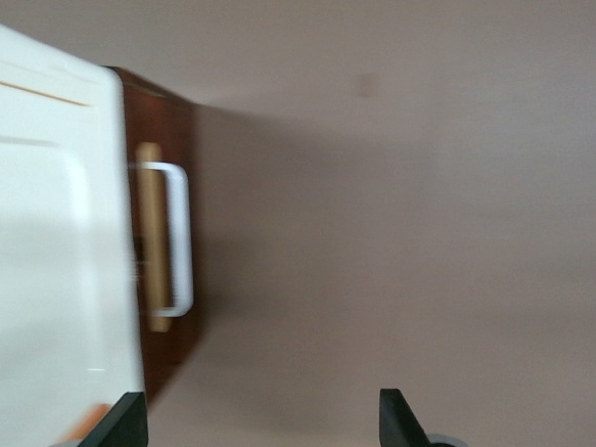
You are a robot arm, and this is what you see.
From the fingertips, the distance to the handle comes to 30.9 cm.
